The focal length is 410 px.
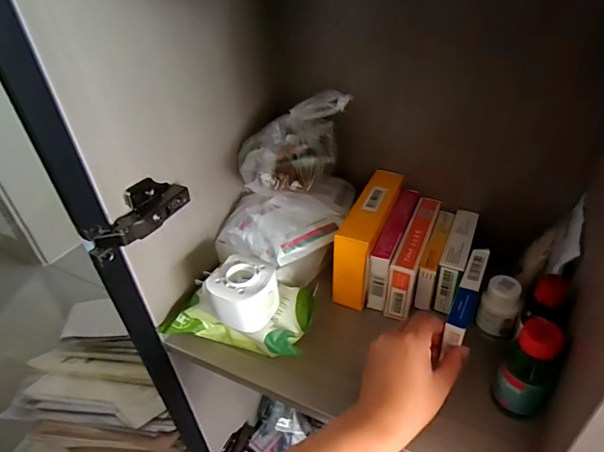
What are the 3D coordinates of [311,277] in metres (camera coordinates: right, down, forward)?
(0.013, 0.061, 0.496)

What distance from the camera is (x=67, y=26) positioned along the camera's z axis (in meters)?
0.29

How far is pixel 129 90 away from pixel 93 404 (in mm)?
635

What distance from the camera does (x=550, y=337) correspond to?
1.024 ft

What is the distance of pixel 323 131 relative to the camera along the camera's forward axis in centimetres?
48.0

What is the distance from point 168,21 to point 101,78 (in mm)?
81

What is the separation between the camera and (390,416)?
0.31 m

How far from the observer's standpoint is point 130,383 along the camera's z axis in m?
0.81

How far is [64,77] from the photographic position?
0.959 feet

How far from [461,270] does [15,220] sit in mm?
1188

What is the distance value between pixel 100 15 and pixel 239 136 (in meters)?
0.18

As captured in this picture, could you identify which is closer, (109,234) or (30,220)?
(109,234)

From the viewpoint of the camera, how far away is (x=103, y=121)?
0.33 meters

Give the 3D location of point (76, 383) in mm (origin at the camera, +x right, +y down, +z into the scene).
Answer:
(-429, 303, 856)

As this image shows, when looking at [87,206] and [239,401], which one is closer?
[87,206]

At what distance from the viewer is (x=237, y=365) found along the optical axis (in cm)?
47.2

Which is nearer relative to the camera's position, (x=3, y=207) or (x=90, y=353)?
(x=90, y=353)

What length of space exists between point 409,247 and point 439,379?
14.1 centimetres

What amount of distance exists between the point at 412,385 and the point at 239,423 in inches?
17.57

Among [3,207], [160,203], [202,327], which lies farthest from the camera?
[3,207]

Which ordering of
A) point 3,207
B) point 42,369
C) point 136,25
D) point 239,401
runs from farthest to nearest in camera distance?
1. point 3,207
2. point 42,369
3. point 239,401
4. point 136,25

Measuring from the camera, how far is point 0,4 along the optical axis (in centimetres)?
25.0

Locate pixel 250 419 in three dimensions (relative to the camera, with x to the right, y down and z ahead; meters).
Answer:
(-0.082, 0.315, 0.697)
